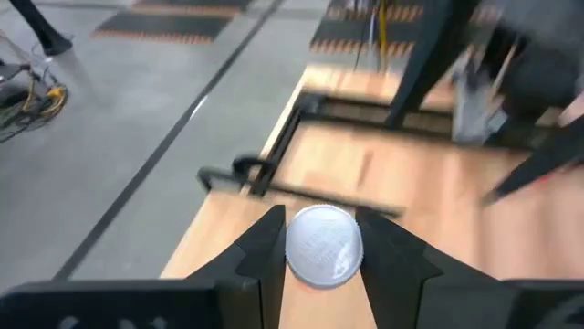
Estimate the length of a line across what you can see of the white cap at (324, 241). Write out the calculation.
Actual span ~ 2.6 cm
Endpoints: (324, 204), (324, 289)
Apparent span = 289 - 204 = 85 px
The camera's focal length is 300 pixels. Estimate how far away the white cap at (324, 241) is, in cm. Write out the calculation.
Depth = focal length * actual span / apparent span = 300 * 2.6 / 85 = 9.2 cm
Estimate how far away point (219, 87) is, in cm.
212.6
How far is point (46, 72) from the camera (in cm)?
243.7
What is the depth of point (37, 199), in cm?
166.8
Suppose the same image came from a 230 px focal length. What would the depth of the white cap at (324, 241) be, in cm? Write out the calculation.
Depth = focal length * actual span / apparent span = 230 * 2.6 / 85 = 7.0 cm
